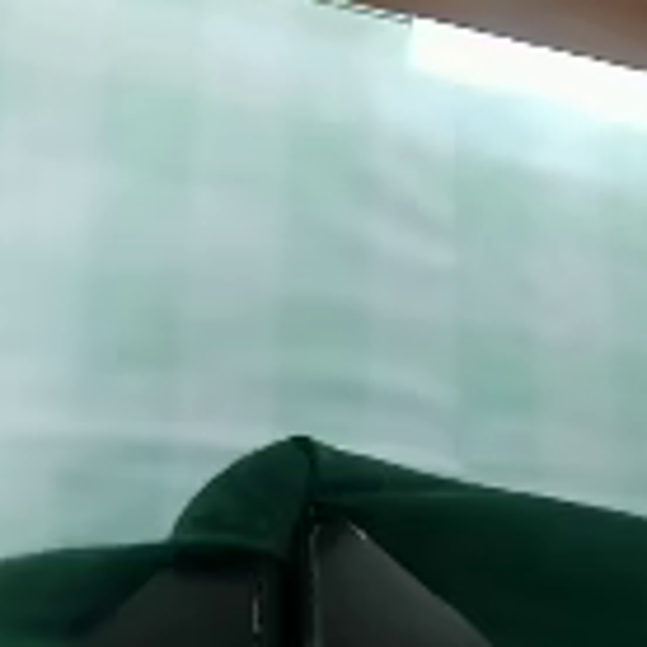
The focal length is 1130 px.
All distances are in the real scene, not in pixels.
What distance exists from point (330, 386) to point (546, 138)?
16.5 centimetres

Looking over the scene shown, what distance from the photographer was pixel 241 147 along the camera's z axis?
468 millimetres

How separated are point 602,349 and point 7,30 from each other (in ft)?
0.93

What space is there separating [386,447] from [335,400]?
2.8cm

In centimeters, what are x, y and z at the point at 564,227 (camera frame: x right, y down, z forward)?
(10.9, -4.3, 51.2)

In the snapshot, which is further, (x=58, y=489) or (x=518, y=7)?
(x=518, y=7)

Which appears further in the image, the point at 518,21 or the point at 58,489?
the point at 518,21

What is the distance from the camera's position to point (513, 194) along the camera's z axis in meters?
0.51

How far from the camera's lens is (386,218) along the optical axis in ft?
1.58

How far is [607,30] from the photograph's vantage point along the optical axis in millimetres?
551

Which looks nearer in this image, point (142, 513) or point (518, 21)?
point (142, 513)

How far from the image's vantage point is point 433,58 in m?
0.51

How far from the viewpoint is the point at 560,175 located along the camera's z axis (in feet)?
1.70

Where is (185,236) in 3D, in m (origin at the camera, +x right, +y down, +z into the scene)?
(-0.055, -0.035, 0.449)

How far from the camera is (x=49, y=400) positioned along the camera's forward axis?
41.2 centimetres

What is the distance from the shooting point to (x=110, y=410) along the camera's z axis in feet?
1.37

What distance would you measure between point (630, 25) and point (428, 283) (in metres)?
0.18

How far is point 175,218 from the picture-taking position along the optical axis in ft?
1.48

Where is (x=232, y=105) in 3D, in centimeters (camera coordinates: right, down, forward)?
(-3.8, -9.1, 47.1)

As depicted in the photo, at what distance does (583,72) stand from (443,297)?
0.14 meters
